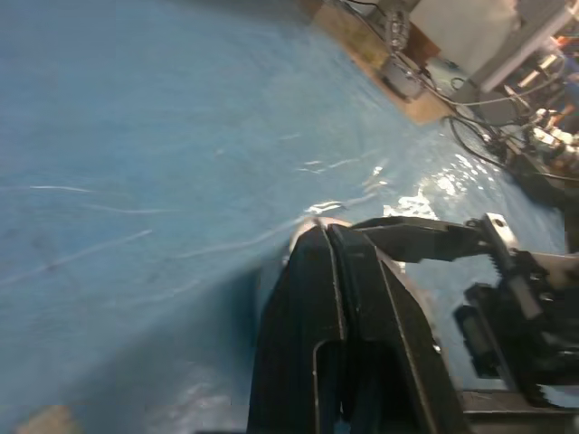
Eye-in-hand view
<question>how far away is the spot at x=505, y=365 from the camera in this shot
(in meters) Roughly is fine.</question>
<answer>roughly 0.15 meters</answer>
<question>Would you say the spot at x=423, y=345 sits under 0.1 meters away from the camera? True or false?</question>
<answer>true</answer>
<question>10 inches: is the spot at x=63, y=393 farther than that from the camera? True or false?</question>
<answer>false</answer>
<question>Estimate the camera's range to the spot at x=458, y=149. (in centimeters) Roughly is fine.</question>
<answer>roughly 56 centimeters</answer>
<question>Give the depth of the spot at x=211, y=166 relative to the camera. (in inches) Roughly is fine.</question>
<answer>roughly 9 inches</answer>
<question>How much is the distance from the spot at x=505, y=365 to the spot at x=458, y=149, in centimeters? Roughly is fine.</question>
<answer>roughly 47 centimeters</answer>
